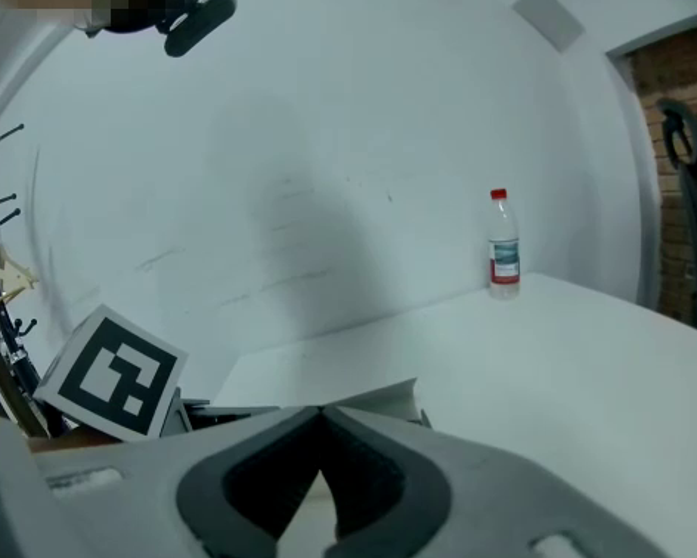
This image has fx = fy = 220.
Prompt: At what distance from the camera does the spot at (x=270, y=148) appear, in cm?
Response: 42.0 centimeters

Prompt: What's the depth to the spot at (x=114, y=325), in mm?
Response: 82 millimeters

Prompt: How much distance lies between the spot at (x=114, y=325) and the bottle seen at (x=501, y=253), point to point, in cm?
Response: 55.9 centimeters

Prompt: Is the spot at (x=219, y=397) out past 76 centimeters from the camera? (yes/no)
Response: no

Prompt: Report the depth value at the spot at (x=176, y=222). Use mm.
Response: 416 millimeters

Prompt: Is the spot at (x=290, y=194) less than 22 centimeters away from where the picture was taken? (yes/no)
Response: no

